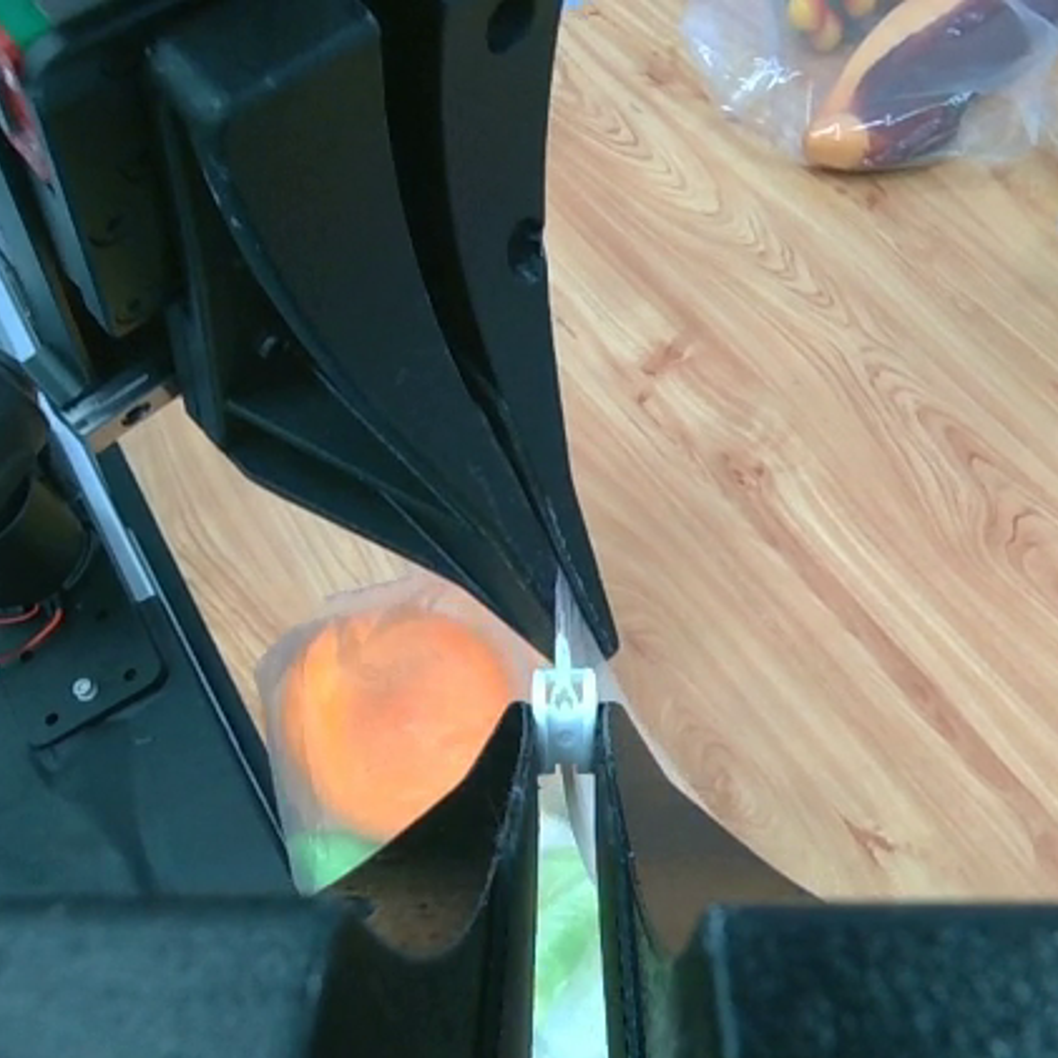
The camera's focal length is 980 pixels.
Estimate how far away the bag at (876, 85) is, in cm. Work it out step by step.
True size ~ 20.4 cm
Edge pixels: (707, 85), (1044, 85)
Size in the image = 1044 - 707 = 337 px
Distance from the camera = focal length * true size / size in the image = 980 * 20.4 / 337 = 59.3 cm
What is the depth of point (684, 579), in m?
0.478
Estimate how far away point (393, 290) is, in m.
0.123
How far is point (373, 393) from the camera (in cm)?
13.0
